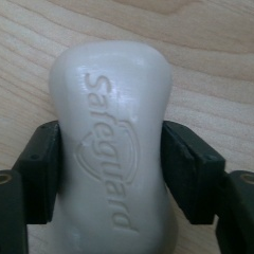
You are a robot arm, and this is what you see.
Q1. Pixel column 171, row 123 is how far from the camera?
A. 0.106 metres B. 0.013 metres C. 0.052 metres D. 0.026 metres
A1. A

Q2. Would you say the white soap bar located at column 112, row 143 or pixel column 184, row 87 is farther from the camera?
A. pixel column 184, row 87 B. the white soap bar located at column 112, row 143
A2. A

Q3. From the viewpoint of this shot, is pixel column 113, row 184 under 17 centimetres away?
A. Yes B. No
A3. A

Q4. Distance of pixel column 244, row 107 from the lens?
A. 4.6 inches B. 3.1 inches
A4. A

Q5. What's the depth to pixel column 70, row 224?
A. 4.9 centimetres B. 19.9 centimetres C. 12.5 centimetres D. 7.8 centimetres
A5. D

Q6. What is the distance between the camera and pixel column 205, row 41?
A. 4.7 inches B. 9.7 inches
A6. A

